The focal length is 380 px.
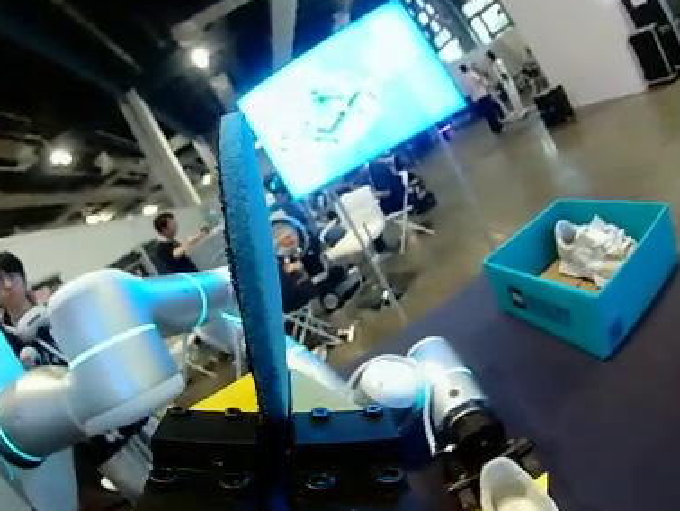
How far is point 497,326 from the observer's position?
838 mm

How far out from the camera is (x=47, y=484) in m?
0.357

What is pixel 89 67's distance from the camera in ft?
13.384

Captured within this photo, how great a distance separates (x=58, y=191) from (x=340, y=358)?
5665mm

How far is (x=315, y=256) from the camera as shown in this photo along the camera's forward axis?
3767 millimetres

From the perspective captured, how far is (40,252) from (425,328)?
4266mm

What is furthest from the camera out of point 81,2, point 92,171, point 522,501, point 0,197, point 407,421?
point 92,171

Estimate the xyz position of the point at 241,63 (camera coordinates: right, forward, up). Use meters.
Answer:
(-1.739, 6.251, 3.582)

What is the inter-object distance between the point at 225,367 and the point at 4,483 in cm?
362.3

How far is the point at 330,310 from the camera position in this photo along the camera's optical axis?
3.707m

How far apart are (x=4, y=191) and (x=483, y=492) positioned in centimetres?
681.0

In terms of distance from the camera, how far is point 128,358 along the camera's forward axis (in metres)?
0.368

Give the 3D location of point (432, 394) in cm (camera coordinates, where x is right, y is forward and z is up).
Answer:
(15.7, 57.9, -22.7)

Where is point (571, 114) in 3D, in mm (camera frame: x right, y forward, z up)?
(3635, 4732, 2033)

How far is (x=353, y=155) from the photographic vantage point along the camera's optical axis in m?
1.855

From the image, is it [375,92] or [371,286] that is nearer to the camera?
[375,92]

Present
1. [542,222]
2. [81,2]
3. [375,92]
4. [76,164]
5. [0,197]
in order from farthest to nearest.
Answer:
[76,164], [0,197], [81,2], [375,92], [542,222]

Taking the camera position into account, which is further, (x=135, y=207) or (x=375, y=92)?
(x=135, y=207)

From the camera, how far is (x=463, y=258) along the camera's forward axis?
3.183 meters

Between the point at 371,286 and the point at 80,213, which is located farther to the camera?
the point at 80,213

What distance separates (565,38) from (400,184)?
3.678 m

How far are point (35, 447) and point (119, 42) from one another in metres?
5.742

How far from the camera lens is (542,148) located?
434.5cm
